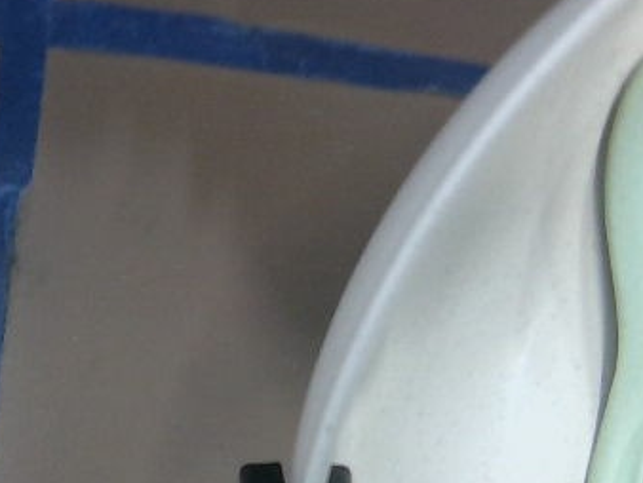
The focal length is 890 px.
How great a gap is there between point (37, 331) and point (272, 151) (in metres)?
0.07

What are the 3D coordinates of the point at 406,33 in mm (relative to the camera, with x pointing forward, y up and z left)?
(227, 51, -20)

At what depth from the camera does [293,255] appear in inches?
9.52

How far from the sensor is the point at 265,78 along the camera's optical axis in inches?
8.47

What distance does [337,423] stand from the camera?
14.5 cm

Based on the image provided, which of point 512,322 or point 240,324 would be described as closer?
point 512,322

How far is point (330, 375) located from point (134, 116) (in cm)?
8.9

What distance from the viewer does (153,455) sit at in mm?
252

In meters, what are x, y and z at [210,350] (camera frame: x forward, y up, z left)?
(0.244, -0.030, 0.031)

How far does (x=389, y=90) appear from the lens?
232mm

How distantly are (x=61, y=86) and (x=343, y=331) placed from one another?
9.0 centimetres

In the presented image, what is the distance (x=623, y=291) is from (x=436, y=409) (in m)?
0.04

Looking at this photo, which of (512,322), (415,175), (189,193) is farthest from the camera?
(189,193)

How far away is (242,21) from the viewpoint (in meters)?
0.21

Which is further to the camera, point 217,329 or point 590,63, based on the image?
point 217,329

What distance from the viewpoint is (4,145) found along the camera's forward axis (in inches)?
7.64

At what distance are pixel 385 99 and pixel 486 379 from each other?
85mm

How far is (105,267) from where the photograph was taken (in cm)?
21.8

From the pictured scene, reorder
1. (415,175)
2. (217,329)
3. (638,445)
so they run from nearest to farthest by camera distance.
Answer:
(415,175) < (638,445) < (217,329)

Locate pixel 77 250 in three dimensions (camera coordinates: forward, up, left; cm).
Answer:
(21.3, -0.2, 5.9)

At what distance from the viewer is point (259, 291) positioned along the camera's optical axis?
0.24 metres

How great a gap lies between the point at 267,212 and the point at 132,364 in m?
0.06
